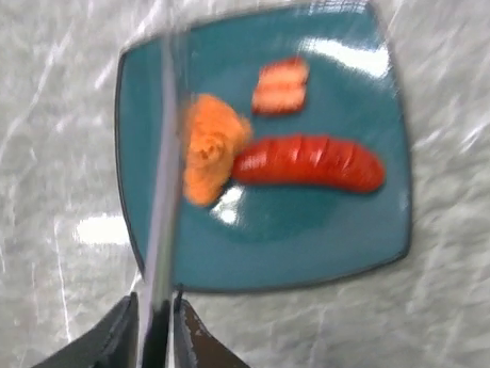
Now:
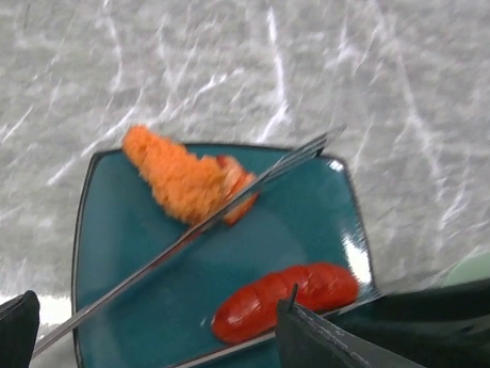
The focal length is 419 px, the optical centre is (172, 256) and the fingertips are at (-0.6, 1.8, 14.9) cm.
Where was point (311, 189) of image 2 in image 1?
[338, 36]
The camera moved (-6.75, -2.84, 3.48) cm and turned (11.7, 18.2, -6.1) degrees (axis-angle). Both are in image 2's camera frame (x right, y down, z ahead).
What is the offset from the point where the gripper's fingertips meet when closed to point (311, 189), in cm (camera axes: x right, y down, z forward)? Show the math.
Same point in image 1: (338, 36)
Lens distortion: small
Without the rotation = (338, 36) rotated by (-11.7, -18.2, 6.1) degrees = (205, 157)
Shift in x = 205 - 311 = -106 px
Pixels from centre = 205 - 172 = 33 px
Depth = (focal length × move right - pixels from centre × move ahead) / shift = (419 × (-6.75) - 33 × 3.48) / (-106) = (-2828.25 - 114.84) / (-106) = -2943.09 / (-106) = 27.8 cm
Right of the camera = (x - centre x) × depth / focal length = (311 - 172) × 27.8 / 419 = 9.2 cm
Down from the camera = (y - centre y) × depth / focal length = (189 - 256) × 27.8 / 419 = -4.4 cm
From the fingertips = (right, down, depth) - fingertips = (9.2, -4.4, 27.8) - (-0.6, 1.8, 14.9) = (9.8, -6.2, 12.9) cm
Would the fingertips close on that exact spot? no
